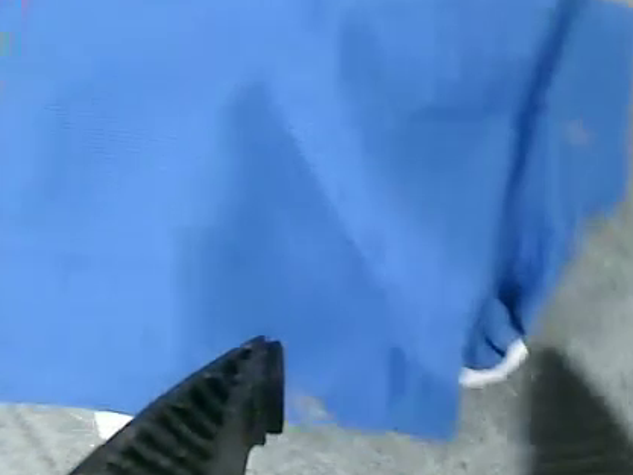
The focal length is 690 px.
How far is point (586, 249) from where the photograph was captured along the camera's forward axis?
269 millimetres

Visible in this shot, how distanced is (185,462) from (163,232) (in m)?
0.124

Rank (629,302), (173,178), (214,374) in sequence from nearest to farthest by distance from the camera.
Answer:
1. (214,374)
2. (173,178)
3. (629,302)

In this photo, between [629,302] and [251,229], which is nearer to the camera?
[251,229]

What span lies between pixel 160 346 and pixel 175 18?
3.96 inches

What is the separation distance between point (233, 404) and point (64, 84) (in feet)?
0.460

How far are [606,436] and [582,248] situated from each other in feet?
0.595

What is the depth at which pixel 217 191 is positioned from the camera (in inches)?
8.34

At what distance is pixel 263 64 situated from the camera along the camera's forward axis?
21.1cm

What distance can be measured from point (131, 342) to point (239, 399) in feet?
0.365

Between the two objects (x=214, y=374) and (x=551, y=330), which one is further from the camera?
(x=551, y=330)

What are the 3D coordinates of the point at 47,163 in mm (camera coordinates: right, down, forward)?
(-83, -23, 216)

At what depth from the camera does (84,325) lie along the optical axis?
21.7cm

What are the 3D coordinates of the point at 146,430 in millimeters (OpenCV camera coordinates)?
(-26, 29, 103)

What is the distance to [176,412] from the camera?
0.358ft

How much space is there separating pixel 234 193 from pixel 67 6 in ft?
0.249

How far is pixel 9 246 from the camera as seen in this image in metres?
0.218

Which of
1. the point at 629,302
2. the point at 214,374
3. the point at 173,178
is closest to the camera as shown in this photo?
the point at 214,374

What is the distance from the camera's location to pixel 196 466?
0.098m

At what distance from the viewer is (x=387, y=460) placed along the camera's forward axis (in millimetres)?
273

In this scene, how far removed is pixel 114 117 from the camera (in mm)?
214

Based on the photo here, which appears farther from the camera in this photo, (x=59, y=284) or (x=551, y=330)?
(x=551, y=330)

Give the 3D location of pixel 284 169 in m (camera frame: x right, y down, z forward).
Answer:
(-0.010, -0.021, 0.214)
